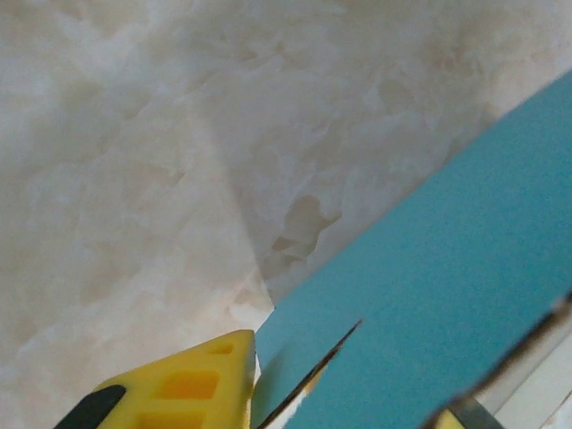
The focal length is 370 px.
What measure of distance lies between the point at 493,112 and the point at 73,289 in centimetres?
28.3

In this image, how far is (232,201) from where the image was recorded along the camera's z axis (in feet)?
0.69

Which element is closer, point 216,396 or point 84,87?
point 216,396

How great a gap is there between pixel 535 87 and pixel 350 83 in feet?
0.46

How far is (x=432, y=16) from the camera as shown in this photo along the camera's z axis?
252mm

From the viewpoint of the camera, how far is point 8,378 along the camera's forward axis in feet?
0.58

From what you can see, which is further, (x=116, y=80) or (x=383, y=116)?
(x=383, y=116)

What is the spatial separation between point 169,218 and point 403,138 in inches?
6.00

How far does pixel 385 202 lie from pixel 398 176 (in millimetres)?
19

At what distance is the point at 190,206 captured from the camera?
0.20 meters

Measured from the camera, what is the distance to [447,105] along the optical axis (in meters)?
0.24

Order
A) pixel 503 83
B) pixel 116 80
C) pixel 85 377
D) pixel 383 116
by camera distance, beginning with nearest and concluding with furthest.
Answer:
pixel 85 377 → pixel 116 80 → pixel 383 116 → pixel 503 83

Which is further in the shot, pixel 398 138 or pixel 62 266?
pixel 398 138

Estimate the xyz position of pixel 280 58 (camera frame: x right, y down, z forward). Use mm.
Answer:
(-3, -96, 226)

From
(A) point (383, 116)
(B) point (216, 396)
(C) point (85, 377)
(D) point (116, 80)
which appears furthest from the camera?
(A) point (383, 116)

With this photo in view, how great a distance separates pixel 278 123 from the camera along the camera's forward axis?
22.0 cm

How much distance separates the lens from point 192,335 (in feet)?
0.64

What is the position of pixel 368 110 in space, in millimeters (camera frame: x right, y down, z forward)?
(52, -66, 233)

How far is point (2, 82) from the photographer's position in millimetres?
192

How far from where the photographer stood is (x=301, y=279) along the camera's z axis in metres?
0.21

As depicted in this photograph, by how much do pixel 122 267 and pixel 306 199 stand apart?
11.0 centimetres

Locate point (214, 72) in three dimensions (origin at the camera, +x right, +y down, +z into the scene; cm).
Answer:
(-4.2, -8.4, 21.6)

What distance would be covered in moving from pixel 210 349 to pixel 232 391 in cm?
1.7
